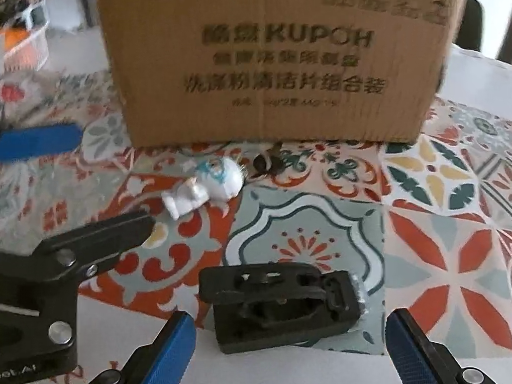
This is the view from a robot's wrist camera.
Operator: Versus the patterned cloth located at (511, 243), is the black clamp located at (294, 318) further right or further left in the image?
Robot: left
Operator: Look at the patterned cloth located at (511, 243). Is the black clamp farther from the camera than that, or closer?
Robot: closer
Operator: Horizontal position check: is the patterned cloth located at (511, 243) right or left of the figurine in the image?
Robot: right
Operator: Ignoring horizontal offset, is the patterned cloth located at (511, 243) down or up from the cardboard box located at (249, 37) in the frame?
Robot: down
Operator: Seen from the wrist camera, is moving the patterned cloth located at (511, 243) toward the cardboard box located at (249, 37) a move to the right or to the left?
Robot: left
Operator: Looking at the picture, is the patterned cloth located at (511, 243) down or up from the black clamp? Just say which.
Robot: up
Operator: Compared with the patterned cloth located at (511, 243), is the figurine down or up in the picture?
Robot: up
